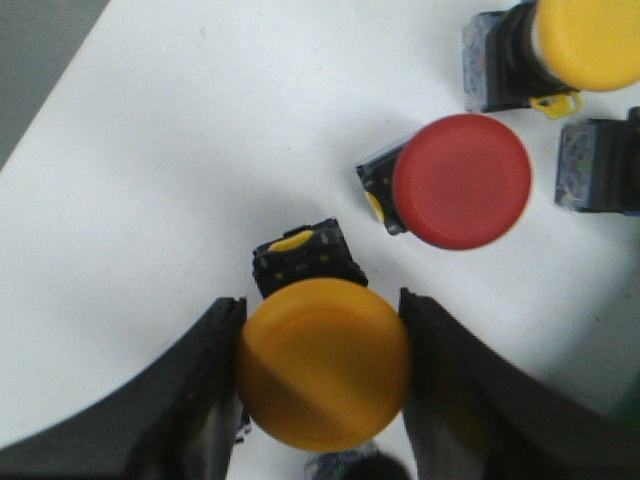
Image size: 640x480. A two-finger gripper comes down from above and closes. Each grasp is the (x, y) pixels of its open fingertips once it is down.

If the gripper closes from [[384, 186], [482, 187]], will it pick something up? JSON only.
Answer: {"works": false, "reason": "too_narrow"}

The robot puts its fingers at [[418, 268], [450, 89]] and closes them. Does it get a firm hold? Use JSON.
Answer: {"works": true}

